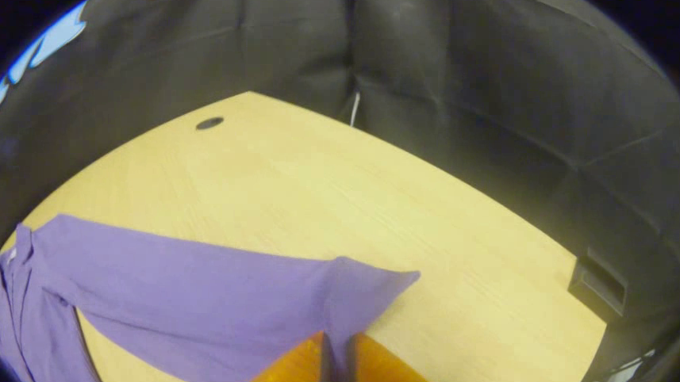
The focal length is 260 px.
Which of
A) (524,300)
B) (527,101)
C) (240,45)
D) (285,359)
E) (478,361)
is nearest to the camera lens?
(285,359)

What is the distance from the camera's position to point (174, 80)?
0.419 metres

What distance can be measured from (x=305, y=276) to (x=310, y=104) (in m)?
0.579

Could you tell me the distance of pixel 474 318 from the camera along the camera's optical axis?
0.138 meters

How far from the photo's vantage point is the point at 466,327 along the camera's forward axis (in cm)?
13.3

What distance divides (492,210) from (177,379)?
1.054 ft

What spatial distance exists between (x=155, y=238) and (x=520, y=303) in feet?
1.066

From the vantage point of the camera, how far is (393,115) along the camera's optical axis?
0.582m

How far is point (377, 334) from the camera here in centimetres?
13.5

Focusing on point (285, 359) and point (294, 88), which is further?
point (294, 88)

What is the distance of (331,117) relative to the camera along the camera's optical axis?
0.692m

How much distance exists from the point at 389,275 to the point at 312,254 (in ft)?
0.209

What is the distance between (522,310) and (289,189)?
0.247 metres

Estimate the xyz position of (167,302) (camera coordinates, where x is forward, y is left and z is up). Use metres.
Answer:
(0.143, 0.133, -0.090)

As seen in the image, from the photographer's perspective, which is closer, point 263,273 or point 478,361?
point 478,361

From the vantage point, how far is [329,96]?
64.4 centimetres

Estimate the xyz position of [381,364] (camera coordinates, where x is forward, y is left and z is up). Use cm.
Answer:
(8.5, -1.9, -8.4)

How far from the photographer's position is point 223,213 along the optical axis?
0.229m

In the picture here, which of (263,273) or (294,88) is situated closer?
(263,273)

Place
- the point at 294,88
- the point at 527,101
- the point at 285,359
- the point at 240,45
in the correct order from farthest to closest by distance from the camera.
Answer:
the point at 294,88 → the point at 240,45 → the point at 527,101 → the point at 285,359

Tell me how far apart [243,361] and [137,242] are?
173 mm

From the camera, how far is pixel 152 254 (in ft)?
0.586

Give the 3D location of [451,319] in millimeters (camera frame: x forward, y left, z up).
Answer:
(139, -77, -95)
